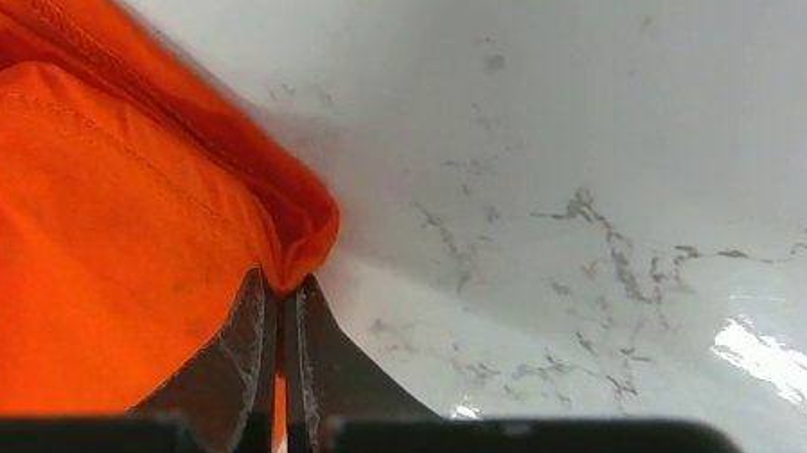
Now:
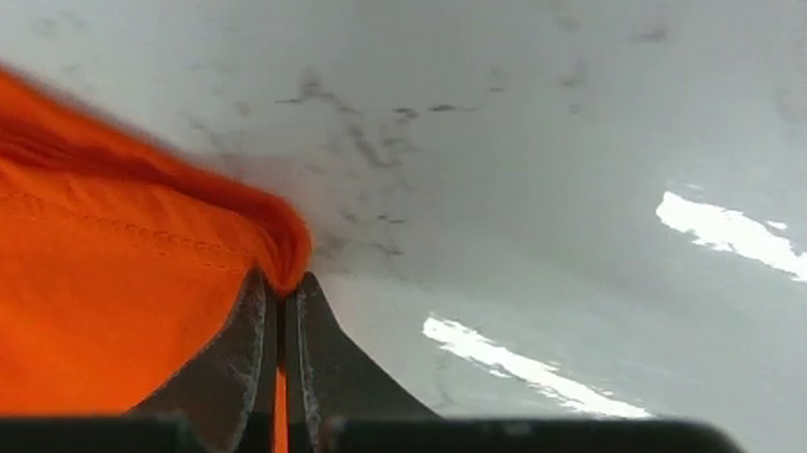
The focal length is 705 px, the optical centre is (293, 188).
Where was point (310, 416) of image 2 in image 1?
on the gripper
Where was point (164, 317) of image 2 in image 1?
hidden
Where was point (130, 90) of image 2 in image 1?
[363, 173]
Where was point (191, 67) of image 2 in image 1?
[443, 162]
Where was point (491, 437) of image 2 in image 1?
on the gripper
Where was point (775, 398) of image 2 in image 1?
out of view
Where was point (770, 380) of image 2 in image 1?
out of view
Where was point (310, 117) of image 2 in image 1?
[569, 236]
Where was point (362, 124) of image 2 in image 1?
[629, 254]
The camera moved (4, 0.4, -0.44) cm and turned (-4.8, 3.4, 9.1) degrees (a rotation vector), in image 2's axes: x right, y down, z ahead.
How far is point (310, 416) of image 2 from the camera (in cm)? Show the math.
Match in image 1: it moves with the camera, so can't triangulate
Depth ≈ 7.6 cm
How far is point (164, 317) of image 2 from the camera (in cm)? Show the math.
Match in image 1: hidden, so can't triangulate
Depth ≈ 17.8 cm
